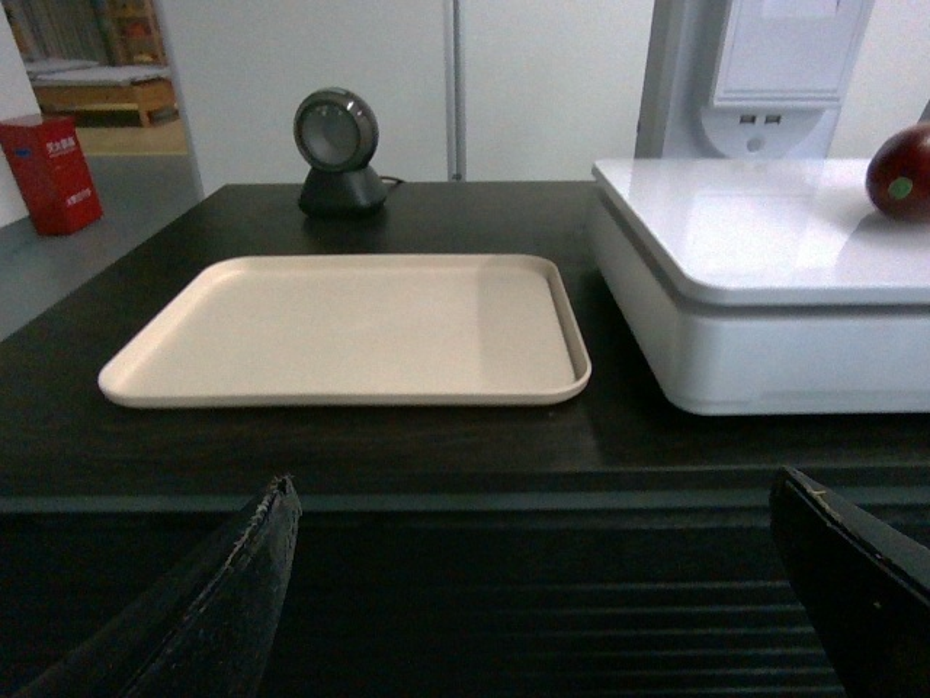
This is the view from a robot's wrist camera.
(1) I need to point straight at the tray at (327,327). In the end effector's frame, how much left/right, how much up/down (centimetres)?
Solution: 12.0 left, 13.1 down
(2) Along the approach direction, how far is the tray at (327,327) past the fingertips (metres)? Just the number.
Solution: 0.315
